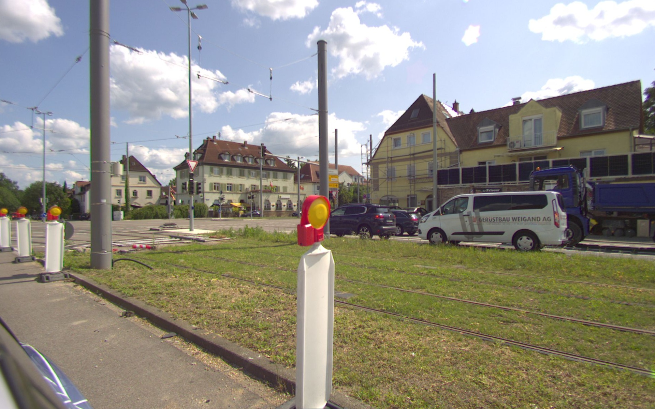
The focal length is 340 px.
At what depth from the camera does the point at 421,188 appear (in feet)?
106

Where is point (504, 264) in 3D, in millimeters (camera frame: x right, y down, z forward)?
(4736, 1545, 8881)

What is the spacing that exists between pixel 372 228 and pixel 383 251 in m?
3.52

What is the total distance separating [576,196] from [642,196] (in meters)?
1.92

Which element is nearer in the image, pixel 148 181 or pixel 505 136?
pixel 505 136

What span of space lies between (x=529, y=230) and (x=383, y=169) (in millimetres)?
24885

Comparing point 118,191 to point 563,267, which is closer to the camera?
point 563,267

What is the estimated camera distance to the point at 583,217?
1338 centimetres

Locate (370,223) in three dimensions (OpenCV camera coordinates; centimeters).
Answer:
(212, 85, 1494)

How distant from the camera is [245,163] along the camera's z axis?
7231 centimetres

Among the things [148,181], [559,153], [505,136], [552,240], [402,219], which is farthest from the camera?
[148,181]

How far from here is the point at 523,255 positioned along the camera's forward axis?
9317 mm

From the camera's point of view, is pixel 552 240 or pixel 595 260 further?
pixel 552 240

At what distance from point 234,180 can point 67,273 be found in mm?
63227

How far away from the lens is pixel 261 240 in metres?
15.8

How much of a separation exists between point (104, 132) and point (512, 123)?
89.9ft

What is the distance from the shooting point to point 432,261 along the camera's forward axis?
9.71 m

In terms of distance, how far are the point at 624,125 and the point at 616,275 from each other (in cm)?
2078

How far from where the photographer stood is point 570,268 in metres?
8.09

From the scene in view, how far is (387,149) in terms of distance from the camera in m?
35.2

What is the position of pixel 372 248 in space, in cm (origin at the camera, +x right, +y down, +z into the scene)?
(173, 154, 1179)

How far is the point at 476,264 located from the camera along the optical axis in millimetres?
8919

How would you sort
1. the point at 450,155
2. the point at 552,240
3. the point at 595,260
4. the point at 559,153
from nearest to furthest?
the point at 595,260 → the point at 552,240 → the point at 559,153 → the point at 450,155
